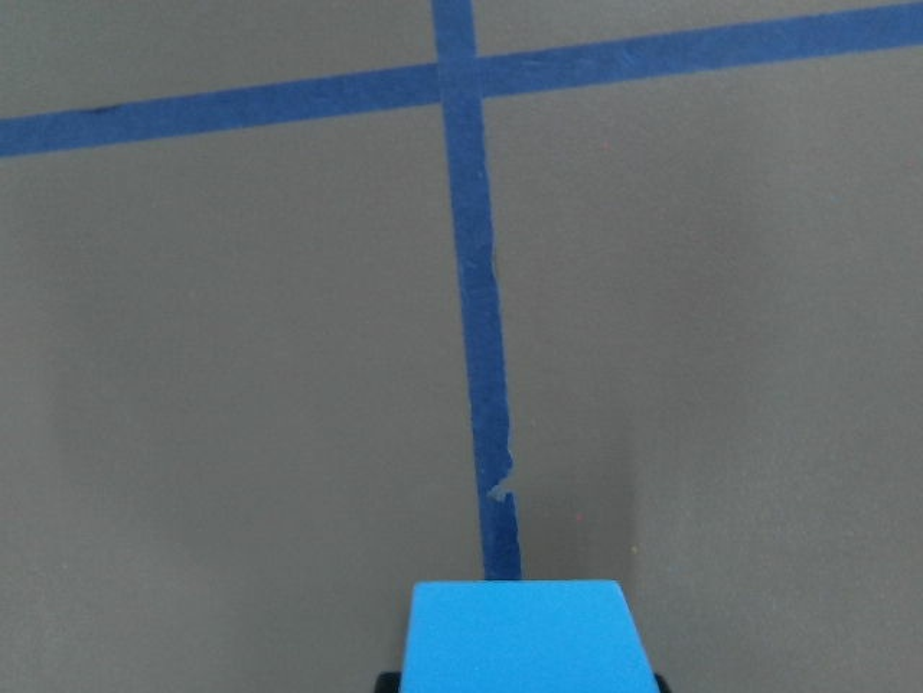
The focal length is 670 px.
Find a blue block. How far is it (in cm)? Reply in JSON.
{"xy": [482, 635], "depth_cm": 13.5}
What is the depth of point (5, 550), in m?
0.187
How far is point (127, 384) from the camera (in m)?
0.180
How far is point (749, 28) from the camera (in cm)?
16.0
